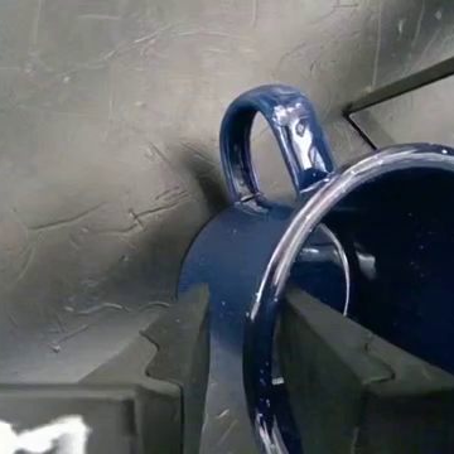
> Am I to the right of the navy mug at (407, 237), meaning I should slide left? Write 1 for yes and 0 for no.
0
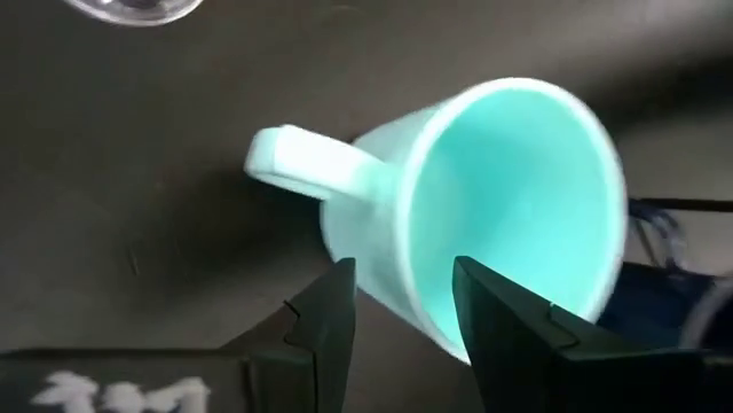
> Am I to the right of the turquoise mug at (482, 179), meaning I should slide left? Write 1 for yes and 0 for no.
0
